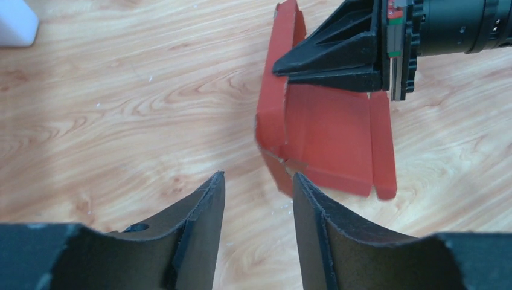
can u tell if the bottle seen at <14, 20> is left or right of gripper left
hmm, the box seen at <329, 133>... left of my hand or right? right
remaining end effector advance to the box seen at <329, 133> (centimeters)? No need to be exact. 11
How far ahead of your fingertips is the bottle seen at <14, 20>, counting only the way the gripper faces (centimeters)? No need to be exact. 20
